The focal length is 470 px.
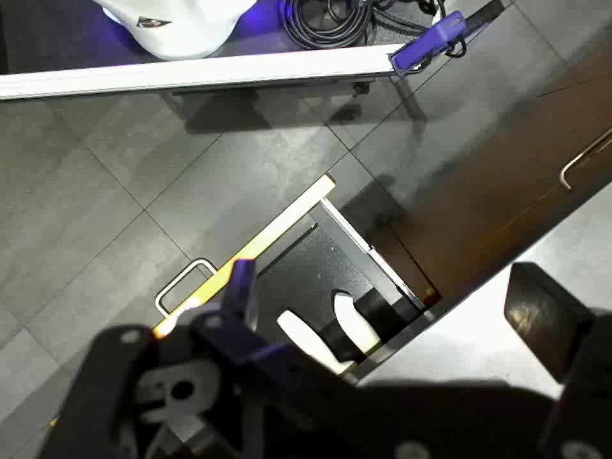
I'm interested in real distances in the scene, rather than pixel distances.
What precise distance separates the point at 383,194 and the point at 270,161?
13.81 inches

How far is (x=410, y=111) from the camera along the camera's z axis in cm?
135.7

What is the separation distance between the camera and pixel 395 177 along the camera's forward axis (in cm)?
138.4

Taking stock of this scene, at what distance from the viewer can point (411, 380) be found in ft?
1.769

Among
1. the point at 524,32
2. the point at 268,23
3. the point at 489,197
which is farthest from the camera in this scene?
the point at 524,32

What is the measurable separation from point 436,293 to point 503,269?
0.486ft

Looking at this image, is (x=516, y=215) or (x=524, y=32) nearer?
(x=516, y=215)

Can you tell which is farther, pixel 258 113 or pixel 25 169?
pixel 25 169

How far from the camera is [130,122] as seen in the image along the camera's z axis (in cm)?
143.0

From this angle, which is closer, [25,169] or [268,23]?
[268,23]

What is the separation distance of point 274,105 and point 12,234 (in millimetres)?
967

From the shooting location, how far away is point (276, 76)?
0.545 m

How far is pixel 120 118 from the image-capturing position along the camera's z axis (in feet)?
4.698

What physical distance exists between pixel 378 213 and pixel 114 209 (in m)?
0.830

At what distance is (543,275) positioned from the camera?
0.146 m

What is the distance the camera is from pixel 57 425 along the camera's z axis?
0.264 ft

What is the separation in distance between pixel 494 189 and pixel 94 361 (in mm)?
865

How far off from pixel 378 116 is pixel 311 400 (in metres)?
1.346

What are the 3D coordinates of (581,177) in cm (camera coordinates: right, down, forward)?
(34.2, -6.5, 58.9)

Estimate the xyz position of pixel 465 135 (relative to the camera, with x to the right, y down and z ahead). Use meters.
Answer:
(0.459, -0.272, 1.361)

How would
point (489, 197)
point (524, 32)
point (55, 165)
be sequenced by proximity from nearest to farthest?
point (489, 197), point (524, 32), point (55, 165)

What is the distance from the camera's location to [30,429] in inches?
63.84

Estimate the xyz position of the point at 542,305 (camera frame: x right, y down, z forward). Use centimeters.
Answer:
(7.0, 2.2, 14.0)
